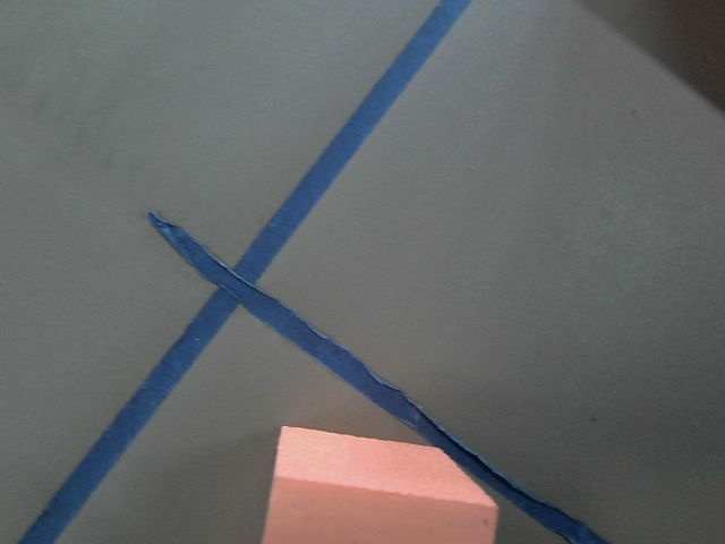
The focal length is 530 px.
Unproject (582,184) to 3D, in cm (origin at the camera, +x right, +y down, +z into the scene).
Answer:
(9.1, -3.8, 21.8)

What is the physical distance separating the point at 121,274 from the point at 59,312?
25 millimetres

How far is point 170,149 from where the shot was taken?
0.20 metres

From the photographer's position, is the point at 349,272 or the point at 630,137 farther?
the point at 630,137

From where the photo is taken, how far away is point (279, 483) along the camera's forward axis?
13.3cm

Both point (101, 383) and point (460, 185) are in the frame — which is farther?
point (460, 185)

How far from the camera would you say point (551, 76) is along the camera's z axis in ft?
0.72

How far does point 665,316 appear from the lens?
0.22 m

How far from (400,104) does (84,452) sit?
0.569ft

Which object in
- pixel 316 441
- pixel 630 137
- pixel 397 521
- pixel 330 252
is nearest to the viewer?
pixel 397 521

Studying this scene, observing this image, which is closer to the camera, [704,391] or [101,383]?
[101,383]

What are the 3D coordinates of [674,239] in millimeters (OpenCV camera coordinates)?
(131, -15, 221)

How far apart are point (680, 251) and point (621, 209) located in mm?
31

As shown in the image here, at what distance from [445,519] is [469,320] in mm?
85

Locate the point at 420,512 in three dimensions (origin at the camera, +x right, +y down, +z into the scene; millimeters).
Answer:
(15, 62, 136)

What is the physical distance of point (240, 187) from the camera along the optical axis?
0.652 ft

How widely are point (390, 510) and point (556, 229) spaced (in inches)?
5.22

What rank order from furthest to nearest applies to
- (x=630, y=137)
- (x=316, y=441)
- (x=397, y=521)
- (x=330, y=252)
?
(x=630, y=137)
(x=330, y=252)
(x=316, y=441)
(x=397, y=521)

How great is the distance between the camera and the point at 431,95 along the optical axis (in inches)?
8.36

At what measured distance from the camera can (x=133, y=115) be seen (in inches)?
7.72

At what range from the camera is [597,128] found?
0.22 m

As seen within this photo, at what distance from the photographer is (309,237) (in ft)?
0.66

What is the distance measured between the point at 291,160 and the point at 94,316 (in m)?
0.09
